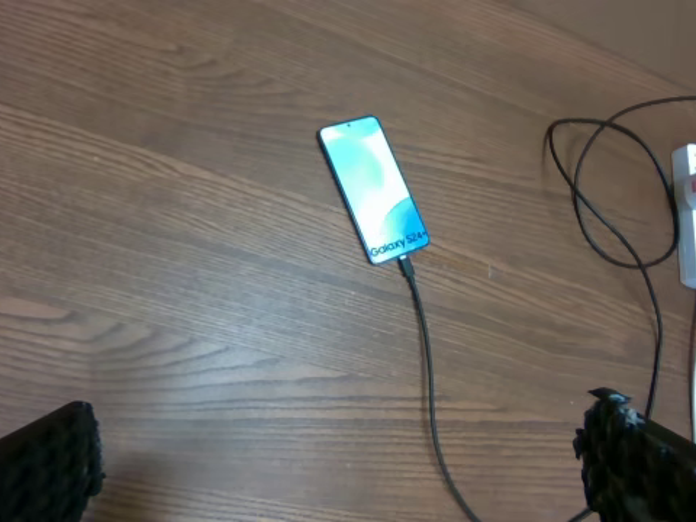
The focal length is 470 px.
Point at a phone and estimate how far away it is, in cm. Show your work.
Position in the image: (353, 142)
Opposite edges: (346, 121), (401, 254)
Apparent size = √((401 − 346)² + (254 − 121)²) = 144 px
Real size ≈ 15.5 cm
Depth = focal length × real size / apparent size = 470 × 15.5 / 144 = 50.6 cm
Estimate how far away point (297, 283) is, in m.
0.462
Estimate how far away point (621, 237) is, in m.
0.609
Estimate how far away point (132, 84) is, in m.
0.454
